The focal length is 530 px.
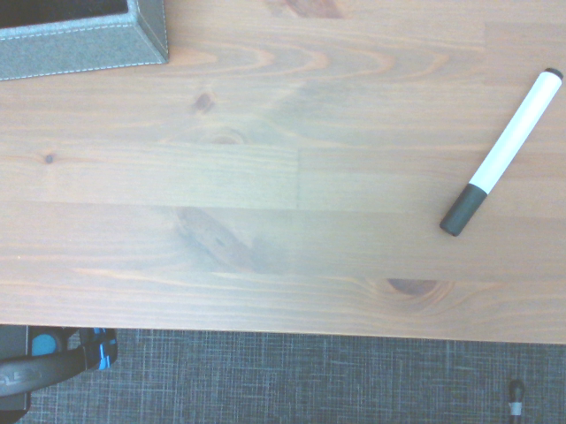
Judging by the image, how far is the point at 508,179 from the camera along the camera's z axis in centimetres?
36.6

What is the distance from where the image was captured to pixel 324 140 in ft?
1.221

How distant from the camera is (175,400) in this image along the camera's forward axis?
1092 mm

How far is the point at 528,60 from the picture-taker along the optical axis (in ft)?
1.211

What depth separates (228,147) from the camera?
0.375 metres

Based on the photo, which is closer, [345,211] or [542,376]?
[345,211]

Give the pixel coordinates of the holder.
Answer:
(84,40)

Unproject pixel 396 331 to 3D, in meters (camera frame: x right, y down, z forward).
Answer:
(0.077, 0.085, 0.367)

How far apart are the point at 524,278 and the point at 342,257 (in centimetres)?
12.3

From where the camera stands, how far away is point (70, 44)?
334 mm

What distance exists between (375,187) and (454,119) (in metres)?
0.071

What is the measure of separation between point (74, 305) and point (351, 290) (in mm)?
190

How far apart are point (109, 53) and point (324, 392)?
2.940 feet

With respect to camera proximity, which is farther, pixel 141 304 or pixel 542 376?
pixel 542 376

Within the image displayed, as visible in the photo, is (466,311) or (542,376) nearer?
(466,311)

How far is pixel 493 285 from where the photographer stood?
366 mm

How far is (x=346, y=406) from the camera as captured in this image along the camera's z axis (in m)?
1.085

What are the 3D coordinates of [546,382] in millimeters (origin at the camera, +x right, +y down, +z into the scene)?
(526, 354, 1087)
